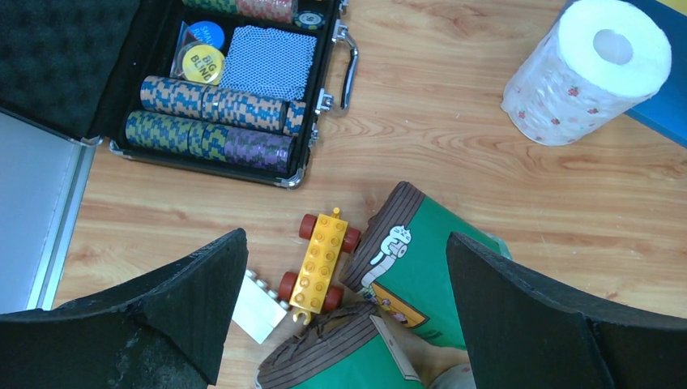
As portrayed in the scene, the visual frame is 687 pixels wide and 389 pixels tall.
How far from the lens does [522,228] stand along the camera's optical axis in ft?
1.307

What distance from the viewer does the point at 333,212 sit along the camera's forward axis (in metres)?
0.372

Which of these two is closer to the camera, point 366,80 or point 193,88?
point 193,88

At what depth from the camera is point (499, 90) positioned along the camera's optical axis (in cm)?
44.3

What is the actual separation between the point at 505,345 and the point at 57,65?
0.434 m

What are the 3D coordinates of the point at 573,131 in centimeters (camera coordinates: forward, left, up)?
(38.6, -25.0, 7.4)

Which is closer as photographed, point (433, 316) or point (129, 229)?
point (433, 316)

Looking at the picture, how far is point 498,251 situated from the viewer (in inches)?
12.15

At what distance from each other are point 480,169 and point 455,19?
21.3cm

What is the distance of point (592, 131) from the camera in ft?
1.285

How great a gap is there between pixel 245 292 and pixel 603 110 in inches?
15.47

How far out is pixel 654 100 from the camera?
0.434 meters

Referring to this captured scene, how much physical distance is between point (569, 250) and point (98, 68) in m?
0.551

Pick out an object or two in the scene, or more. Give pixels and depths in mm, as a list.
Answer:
- white block [259,307]: 337 mm
- yellow toy car [322,259]: 354 mm

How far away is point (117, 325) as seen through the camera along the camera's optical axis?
62 mm

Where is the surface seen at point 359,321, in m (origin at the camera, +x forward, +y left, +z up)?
(0.279, -0.008, -0.099)

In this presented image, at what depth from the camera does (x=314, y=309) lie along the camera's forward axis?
34.1cm
